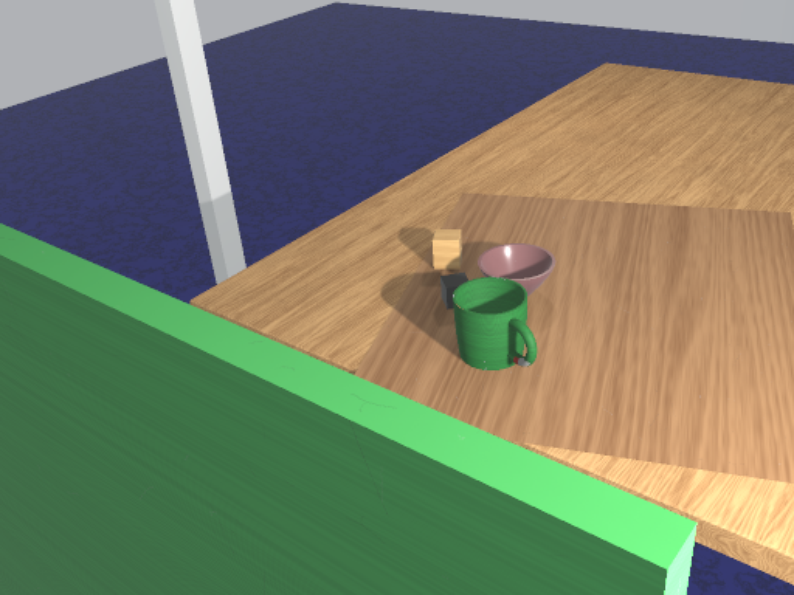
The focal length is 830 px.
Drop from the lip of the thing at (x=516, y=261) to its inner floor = 0.035 meters
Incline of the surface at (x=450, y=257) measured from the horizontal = 89 degrees
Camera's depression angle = 31 degrees
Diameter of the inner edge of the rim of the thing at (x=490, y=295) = 0.067 meters
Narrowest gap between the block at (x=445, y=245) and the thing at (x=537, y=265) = 0.041 meters
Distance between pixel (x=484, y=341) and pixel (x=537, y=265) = 0.181 meters
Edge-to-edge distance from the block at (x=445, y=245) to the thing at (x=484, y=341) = 0.139 meters
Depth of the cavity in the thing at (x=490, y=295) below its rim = 0.062 meters
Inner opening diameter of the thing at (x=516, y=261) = 0.078 meters
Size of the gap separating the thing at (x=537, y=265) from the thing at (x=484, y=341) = 0.044 meters
